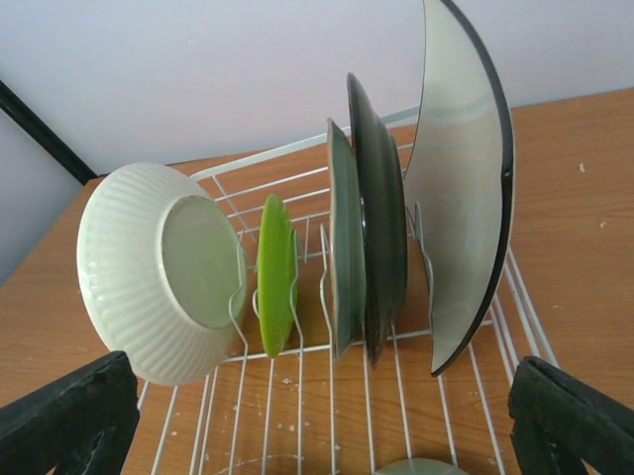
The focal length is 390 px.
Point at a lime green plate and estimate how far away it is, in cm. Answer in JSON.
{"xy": [275, 251], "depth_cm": 31.2}
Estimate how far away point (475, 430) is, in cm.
28.8
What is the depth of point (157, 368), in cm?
28.6
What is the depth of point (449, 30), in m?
0.244
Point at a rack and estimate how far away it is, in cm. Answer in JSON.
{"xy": [234, 430], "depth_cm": 35.2}
